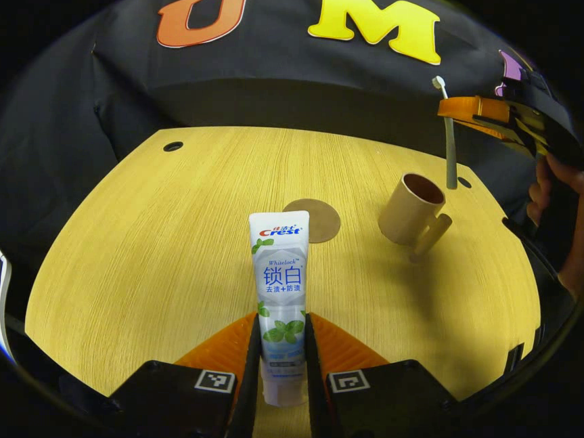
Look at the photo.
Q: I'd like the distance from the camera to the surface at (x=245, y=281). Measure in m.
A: 0.257 m
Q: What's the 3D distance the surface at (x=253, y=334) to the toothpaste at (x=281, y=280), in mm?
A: 42 mm
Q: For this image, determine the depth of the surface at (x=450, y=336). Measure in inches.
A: 8.1 in
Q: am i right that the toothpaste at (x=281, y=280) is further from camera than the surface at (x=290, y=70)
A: no
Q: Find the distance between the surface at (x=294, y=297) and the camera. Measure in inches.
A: 4.7 in
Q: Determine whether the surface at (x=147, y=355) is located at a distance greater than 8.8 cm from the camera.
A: yes
